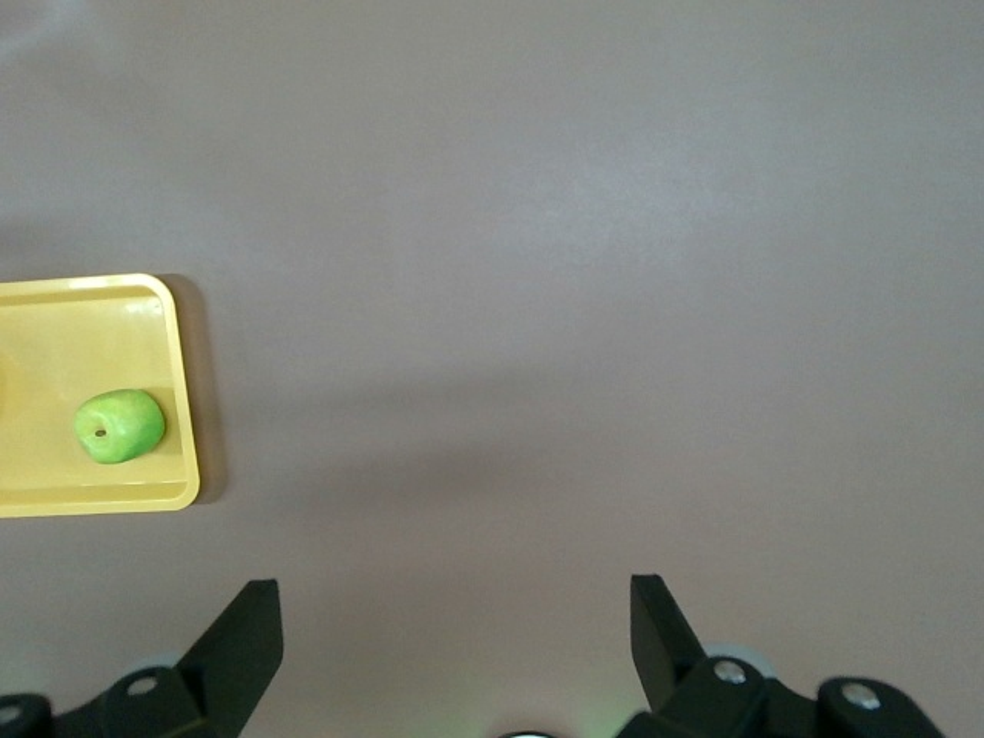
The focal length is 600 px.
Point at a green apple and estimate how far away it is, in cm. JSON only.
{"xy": [117, 423], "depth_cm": 60.8}
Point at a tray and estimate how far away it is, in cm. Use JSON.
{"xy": [83, 337], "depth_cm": 66.3}
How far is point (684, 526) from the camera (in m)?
0.651
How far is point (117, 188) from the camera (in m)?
0.638
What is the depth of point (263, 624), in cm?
13.9
